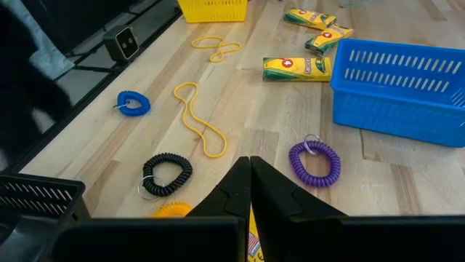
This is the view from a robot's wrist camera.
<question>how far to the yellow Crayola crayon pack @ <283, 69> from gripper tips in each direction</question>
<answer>right by 2.4 inches / up by 0.7 inches / forward by 9.6 inches</answer>
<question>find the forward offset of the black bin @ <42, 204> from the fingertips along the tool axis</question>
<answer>3.0 inches</answer>
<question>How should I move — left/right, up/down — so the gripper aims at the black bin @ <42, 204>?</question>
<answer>left by 7.2 inches / down by 3.3 inches</answer>
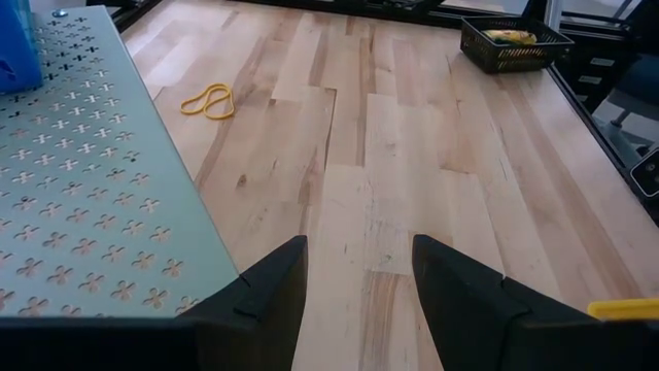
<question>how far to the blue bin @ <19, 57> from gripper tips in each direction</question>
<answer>left by 6.6 inches / up by 2.4 inches / forward by 3.1 inches</answer>
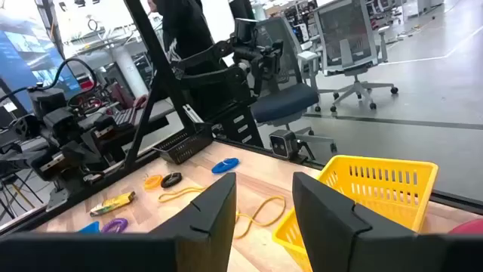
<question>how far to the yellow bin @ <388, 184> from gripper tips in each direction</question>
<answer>right by 6.3 inches / down by 3.7 inches / forward by 6.1 inches</answer>
